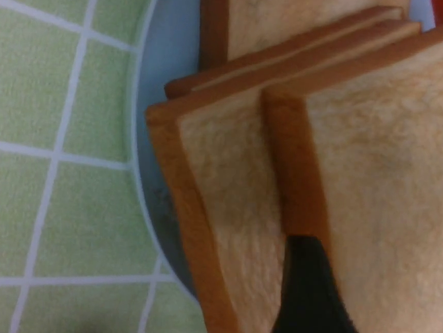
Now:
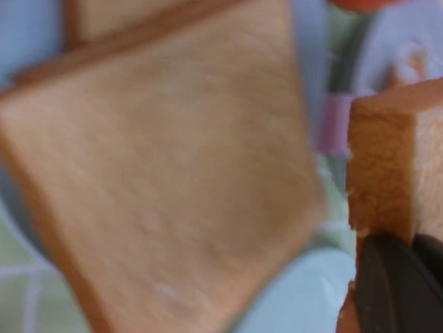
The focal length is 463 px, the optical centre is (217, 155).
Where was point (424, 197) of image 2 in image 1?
moved
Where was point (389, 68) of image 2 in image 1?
out of view
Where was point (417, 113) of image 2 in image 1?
moved
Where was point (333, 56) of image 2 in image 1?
hidden
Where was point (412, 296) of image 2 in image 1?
on the gripper
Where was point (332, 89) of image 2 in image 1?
hidden
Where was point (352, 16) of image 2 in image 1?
out of view
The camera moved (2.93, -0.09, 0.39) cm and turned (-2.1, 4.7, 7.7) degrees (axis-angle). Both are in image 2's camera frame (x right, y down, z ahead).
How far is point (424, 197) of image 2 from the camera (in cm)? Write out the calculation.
In image 1: it moved, so can't triangulate
Depth by eye ~ 10.7 cm
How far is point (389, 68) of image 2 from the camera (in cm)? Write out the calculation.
In image 1: out of view, so can't triangulate
Depth by eye ~ 35.6 cm
